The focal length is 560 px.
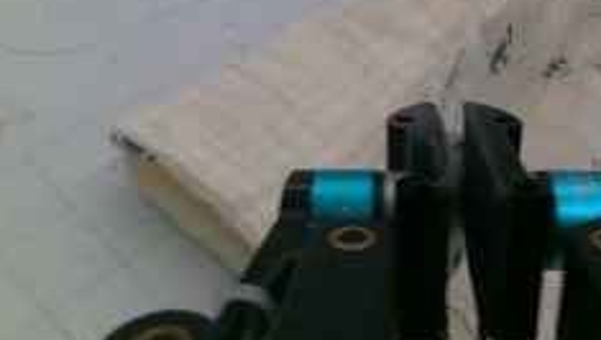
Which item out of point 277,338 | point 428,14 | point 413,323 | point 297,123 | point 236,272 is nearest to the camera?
point 277,338

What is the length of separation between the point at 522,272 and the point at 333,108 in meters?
0.121

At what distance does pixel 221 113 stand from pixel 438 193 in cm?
11.4

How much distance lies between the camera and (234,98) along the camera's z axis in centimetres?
18.5

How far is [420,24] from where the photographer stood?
0.225 m

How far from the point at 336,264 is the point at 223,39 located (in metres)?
0.164

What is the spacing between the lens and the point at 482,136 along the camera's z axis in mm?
90

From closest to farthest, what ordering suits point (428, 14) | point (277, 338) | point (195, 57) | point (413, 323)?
point (277, 338)
point (413, 323)
point (195, 57)
point (428, 14)

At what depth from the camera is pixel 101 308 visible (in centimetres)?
14.7

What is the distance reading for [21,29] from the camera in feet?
0.696

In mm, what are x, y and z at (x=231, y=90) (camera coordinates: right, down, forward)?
(-22, -26, 187)

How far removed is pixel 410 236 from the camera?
78mm

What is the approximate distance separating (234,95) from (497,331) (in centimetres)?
12.7

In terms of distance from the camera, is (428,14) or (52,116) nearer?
(52,116)

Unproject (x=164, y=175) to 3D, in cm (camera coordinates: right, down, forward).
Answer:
(-3.6, 0.1, 16.0)

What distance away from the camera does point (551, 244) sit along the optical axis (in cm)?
7.6

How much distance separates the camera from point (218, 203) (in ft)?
0.502

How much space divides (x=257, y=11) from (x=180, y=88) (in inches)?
2.06

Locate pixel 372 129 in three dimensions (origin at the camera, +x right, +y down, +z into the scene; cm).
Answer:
(2.5, -1.4, 18.7)

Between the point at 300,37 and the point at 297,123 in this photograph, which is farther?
the point at 300,37

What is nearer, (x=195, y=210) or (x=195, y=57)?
(x=195, y=210)

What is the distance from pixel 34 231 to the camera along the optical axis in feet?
0.526
